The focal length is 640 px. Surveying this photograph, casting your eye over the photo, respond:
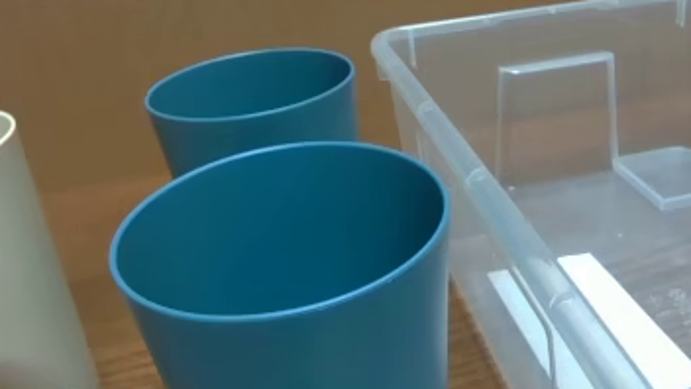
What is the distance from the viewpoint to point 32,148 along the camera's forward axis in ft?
1.958

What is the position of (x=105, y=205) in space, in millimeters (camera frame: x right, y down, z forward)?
(-204, 9, 566)

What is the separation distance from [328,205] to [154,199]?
0.057 metres

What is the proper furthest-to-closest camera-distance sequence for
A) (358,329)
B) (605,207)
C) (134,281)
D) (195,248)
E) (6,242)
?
(605,207)
(6,242)
(195,248)
(134,281)
(358,329)

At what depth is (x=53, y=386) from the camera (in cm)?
28.5

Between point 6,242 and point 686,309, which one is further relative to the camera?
point 686,309

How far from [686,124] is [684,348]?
243 mm

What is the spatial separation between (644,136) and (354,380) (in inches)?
17.07

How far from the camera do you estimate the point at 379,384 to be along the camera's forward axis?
151 millimetres

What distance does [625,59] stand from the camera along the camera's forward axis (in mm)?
465

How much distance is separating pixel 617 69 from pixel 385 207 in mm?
337

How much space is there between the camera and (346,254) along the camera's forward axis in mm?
224

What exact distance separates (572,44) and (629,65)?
0.051m

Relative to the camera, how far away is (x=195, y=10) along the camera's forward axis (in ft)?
1.825

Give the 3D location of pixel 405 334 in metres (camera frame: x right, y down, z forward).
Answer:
(0.014, 0.033, 0.148)

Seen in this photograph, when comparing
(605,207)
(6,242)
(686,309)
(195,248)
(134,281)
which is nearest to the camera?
(134,281)

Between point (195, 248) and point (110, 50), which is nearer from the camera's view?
point (195, 248)

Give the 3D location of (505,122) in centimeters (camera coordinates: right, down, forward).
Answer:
(12.2, -5.4, 47.4)

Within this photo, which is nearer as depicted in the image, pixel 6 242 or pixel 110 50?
pixel 6 242

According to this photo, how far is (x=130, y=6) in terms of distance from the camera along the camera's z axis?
0.549 m

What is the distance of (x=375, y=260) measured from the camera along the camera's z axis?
0.723 ft

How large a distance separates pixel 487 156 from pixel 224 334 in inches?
14.79

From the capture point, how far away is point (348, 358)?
0.143 metres
